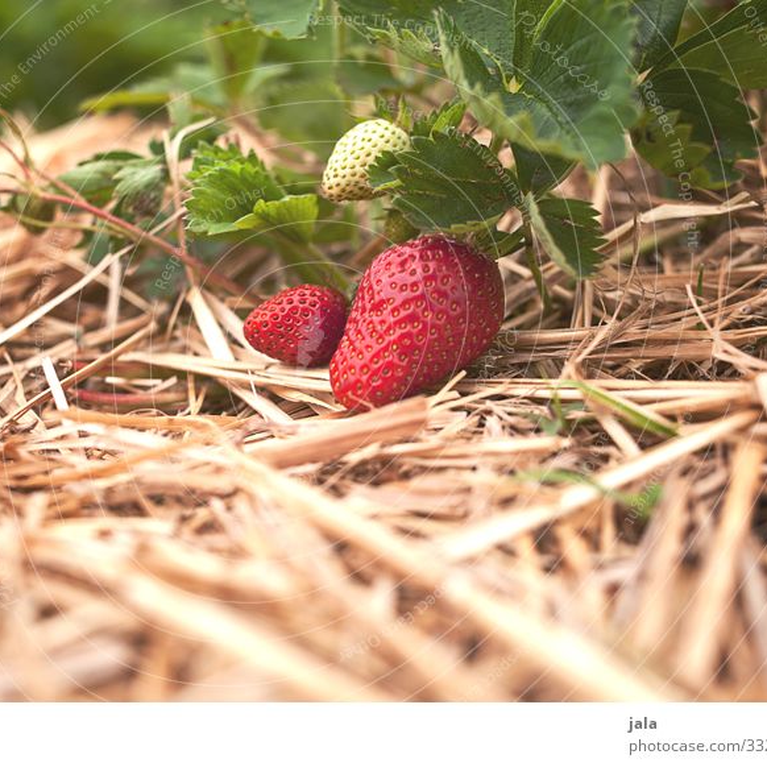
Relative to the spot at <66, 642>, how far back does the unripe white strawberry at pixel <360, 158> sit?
2.1 in

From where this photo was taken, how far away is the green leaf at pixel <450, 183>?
9.3 in

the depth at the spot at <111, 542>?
8.0 in

